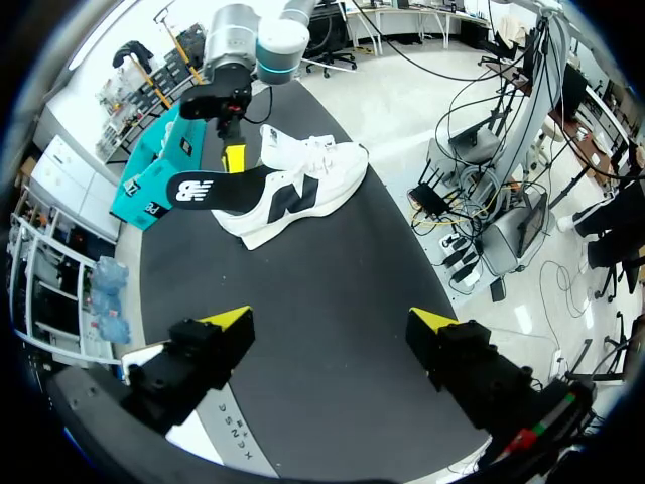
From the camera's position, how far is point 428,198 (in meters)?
1.003

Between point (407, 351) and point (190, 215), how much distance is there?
56.5 cm

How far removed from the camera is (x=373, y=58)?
80.75 inches

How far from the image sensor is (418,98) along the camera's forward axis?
155.0cm

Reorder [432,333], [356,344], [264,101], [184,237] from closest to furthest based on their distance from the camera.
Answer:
[432,333]
[356,344]
[184,237]
[264,101]

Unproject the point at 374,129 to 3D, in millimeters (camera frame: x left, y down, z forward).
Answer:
(-367, -837, 1472)

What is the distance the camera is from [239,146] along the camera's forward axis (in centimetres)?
26.2

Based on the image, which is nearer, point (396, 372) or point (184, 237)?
point (396, 372)

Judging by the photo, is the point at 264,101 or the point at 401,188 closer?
the point at 264,101

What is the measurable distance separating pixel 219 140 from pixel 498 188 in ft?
3.783

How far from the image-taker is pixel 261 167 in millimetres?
301

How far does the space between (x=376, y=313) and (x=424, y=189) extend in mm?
928

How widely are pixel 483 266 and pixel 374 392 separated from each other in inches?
34.59

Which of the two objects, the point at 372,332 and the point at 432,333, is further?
the point at 372,332

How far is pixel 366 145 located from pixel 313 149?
4.093 ft

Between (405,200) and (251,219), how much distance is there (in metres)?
0.926

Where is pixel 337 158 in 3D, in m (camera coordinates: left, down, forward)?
(-0.017, -0.136, 0.351)

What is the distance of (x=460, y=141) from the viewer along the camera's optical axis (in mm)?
842

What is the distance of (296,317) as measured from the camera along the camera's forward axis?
322mm

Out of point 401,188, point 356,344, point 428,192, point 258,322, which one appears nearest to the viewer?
point 356,344

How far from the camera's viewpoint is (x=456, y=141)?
0.839 meters

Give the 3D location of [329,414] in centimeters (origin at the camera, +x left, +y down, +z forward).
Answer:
(-0.3, 27.9, 24.8)

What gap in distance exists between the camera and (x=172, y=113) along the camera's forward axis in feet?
1.823
